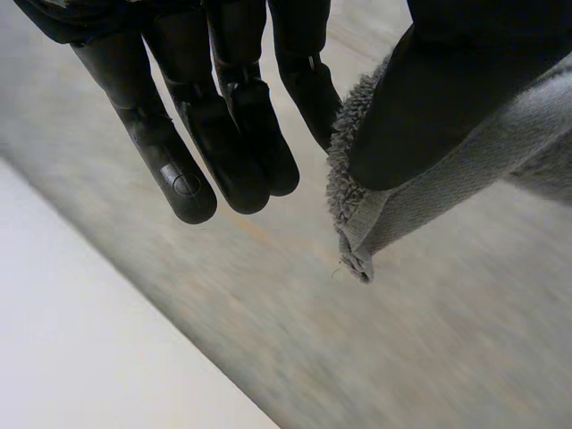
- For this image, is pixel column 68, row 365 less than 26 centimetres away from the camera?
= No
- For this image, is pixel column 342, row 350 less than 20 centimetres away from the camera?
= No
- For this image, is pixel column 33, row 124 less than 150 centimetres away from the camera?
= Yes
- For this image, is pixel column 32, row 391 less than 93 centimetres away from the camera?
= Yes
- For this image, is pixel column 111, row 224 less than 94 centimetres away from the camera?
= Yes
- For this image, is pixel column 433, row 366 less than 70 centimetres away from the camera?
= Yes
